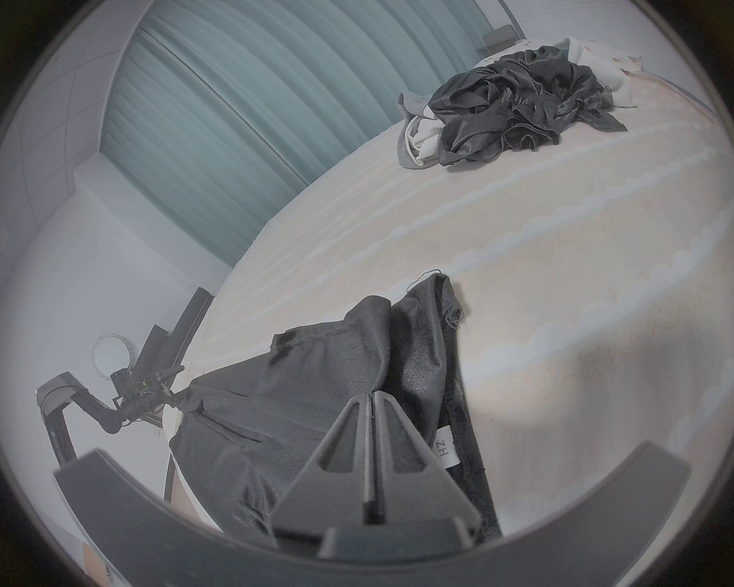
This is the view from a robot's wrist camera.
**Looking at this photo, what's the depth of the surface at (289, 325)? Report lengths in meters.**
Approx. 0.238 meters

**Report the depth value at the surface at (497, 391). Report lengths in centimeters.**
Approx. 8.2 centimeters

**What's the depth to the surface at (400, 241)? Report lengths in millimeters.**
Approx. 199 millimeters

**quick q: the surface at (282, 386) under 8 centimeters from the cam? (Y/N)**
N

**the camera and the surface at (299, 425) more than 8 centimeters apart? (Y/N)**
Y

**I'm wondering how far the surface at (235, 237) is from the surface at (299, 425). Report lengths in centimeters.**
Approx. 234.7 centimeters

